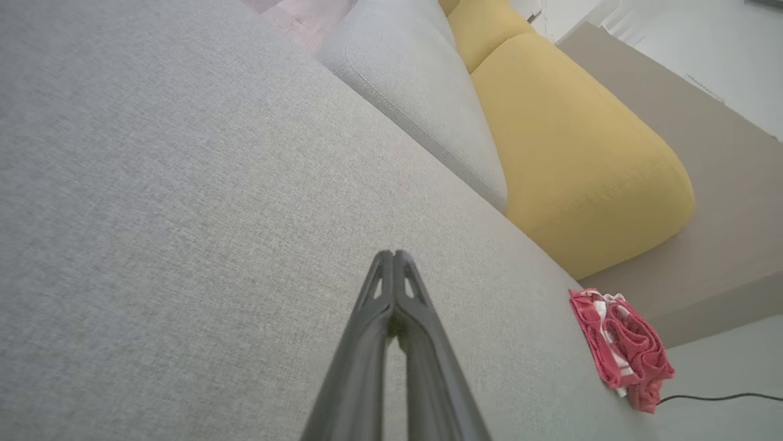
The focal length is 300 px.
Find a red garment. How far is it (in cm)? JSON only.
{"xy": [624, 340], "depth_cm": 45.2}
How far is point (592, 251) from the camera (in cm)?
77.6
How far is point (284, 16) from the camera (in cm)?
122.3
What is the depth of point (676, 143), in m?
0.873
